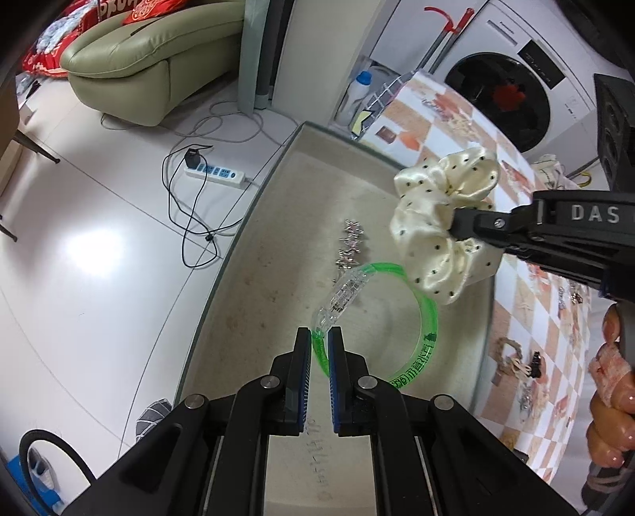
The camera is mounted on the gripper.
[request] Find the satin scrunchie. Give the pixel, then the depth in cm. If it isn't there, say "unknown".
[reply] (441, 222), 11.7cm
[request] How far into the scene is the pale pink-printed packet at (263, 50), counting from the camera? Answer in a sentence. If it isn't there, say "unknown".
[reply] unknown
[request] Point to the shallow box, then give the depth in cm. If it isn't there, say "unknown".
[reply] (278, 222), 17.7cm
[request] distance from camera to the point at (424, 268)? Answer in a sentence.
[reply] The point at (424, 268) has a depth from the camera of 11.4cm.
